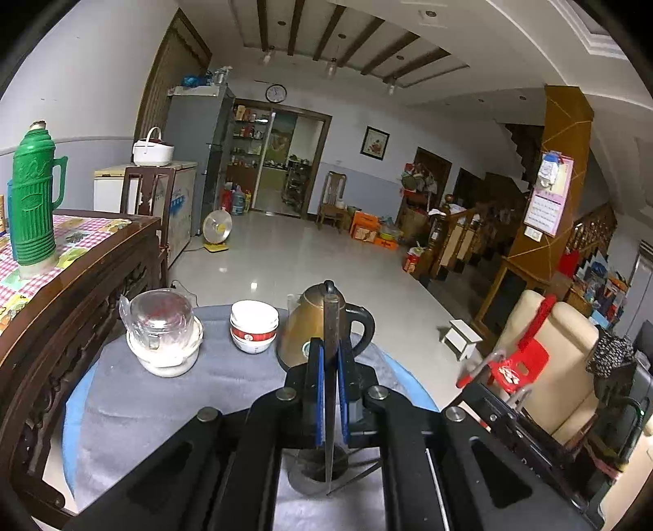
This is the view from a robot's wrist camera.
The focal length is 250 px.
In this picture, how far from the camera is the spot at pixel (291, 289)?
Roughly 7.2 ft
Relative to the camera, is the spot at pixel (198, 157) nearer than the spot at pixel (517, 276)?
Nope
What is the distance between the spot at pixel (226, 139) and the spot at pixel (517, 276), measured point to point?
Roughly 12.4 ft
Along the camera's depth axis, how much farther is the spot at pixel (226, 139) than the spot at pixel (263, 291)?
Roughly 2.7 ft
